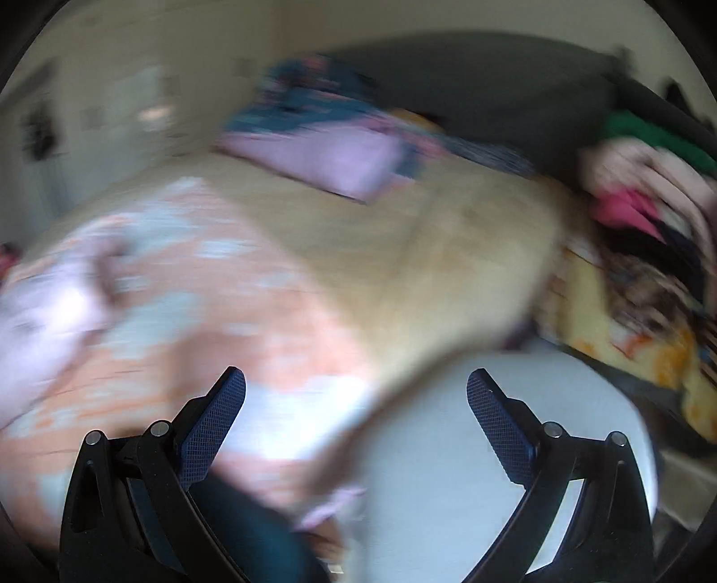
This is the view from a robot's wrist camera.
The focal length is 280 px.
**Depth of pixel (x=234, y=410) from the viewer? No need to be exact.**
It's 10 centimeters away.

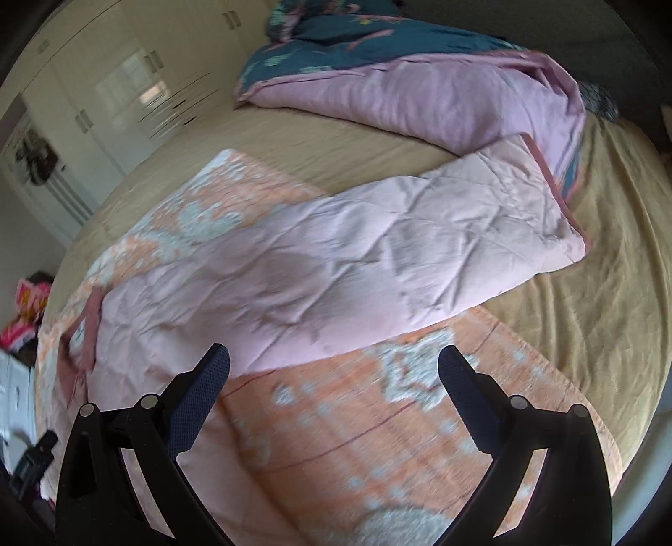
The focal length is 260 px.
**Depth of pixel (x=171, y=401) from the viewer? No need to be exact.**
It's 6 centimeters away.

